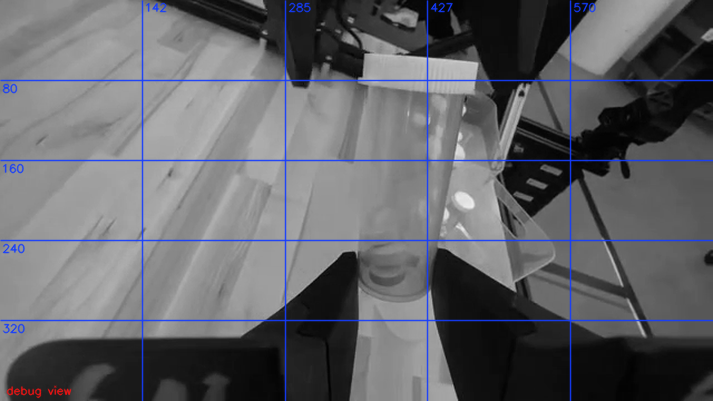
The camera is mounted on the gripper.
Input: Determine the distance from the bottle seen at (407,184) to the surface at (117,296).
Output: approx. 297 millimetres
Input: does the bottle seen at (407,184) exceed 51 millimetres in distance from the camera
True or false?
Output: true
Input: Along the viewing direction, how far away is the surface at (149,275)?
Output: approx. 306 millimetres
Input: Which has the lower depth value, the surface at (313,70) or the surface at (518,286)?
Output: the surface at (518,286)
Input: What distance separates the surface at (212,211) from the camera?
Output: approx. 367 millimetres
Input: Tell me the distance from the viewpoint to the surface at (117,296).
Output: approx. 287 millimetres
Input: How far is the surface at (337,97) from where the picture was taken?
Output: approx. 573 millimetres
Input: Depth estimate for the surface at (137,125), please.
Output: approx. 400 millimetres
